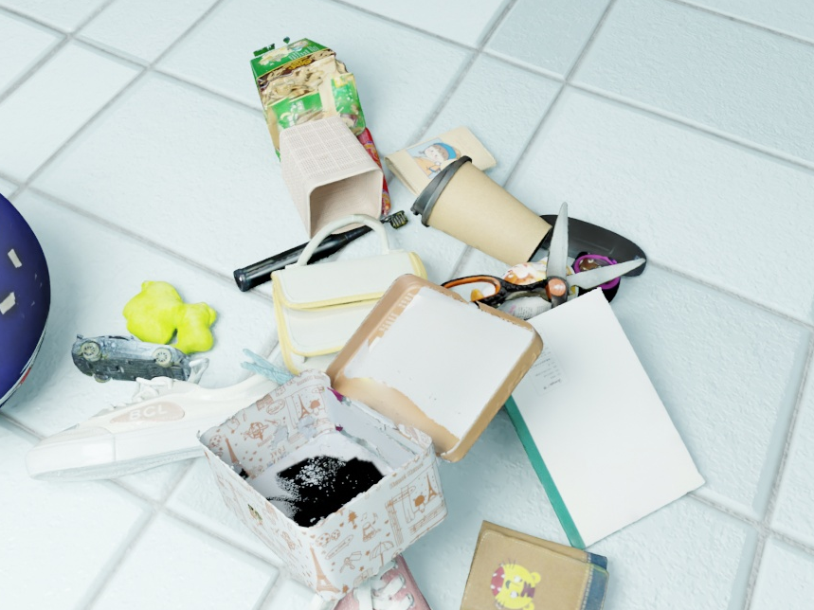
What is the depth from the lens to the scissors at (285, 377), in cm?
82.1
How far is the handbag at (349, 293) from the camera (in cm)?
91.2
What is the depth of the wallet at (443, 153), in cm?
105.7
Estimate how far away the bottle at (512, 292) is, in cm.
91.7
